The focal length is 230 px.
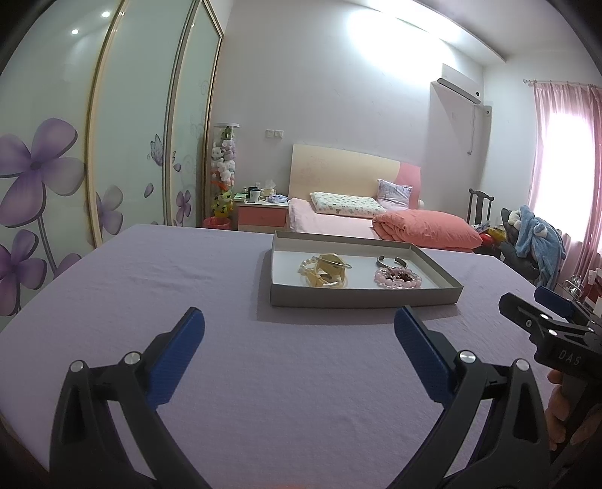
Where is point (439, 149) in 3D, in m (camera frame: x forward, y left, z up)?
(2.272, -1.703, 1.183)

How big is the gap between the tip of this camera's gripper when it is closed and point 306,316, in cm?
16.5

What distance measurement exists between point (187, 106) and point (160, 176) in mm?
644

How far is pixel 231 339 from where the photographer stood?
0.232 meters

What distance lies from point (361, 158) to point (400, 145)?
529 mm

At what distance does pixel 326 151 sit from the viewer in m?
2.167

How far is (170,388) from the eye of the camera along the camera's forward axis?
0.063 meters

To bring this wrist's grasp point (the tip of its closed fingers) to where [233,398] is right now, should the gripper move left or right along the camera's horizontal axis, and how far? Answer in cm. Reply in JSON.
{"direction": "left", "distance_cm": 5.8}

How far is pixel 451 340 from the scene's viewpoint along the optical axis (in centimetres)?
24.8

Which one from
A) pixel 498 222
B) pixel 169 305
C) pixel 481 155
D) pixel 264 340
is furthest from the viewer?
pixel 481 155

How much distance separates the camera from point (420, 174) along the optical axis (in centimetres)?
237.0

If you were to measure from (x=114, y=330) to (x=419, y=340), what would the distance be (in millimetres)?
298

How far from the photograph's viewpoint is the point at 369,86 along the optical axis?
1967 millimetres

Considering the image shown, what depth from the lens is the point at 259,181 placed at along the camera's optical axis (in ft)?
7.398

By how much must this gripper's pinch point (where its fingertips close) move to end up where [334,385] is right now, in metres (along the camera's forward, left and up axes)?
(0.059, -0.033, -0.098)

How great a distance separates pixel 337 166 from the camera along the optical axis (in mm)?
2220

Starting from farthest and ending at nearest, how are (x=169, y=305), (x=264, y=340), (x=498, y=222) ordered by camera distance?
(x=498, y=222)
(x=169, y=305)
(x=264, y=340)

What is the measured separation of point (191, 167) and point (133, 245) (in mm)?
1651

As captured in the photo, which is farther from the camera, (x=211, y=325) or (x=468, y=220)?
(x=468, y=220)

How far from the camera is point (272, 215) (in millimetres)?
2050

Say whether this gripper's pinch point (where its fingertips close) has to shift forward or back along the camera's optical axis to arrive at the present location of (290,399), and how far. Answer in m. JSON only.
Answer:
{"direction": "forward", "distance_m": 0.041}

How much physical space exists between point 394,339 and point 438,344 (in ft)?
0.687

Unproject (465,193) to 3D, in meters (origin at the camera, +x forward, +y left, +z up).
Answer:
(2.504, -2.246, 0.719)

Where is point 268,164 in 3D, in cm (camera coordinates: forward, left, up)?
(220.2, 32.2, 81.9)

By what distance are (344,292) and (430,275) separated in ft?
0.825

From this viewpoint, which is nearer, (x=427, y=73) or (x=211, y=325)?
(x=211, y=325)

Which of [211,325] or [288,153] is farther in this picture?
[288,153]
